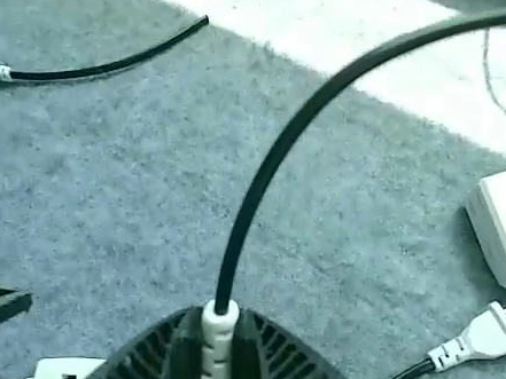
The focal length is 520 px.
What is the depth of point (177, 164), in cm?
28.3
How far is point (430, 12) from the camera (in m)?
0.315
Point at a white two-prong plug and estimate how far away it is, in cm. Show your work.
Pixel: (490, 338)
Edge pixels: (480, 313), (491, 359)
Span in pixels = sqrt((491 - 480)^2 + (359 - 313)^2) = 47 px
Real span ≈ 2.0 cm
Depth = focal length * real span / span in pixels = 520 * 2.0 / 47 = 22.1 cm
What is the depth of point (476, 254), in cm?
25.1
